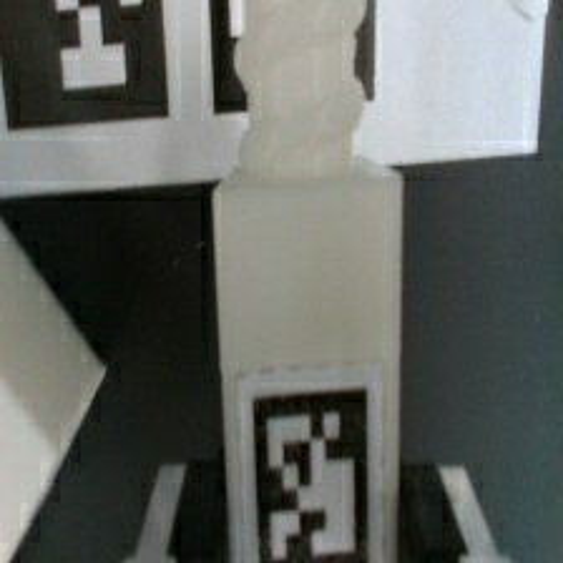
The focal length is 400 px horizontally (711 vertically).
Question: As seen in the photo, which lies farther from the camera: pixel [202, 179] or the long white chair bar @ [307, 277]?
Answer: pixel [202, 179]

Question: How far into the scene is the knobbed peg @ [302, 89], counting from the camera, in inches? Leave out the unit.
Answer: 2.7

Question: Camera-to-pixel [333, 327] range, in inches? Leave out the unit.
Answer: 2.7

Question: Which one is more distant from the lens: pixel [478, 199] or pixel [265, 441]?
Answer: pixel [478, 199]

Question: Can you see whether pixel [59, 503] or pixel [31, 410] is farther from the camera?
Answer: pixel [59, 503]

Question: Report the depth value at pixel [549, 456]. I need it in inches. Leave out the unit.
Answer: 5.4

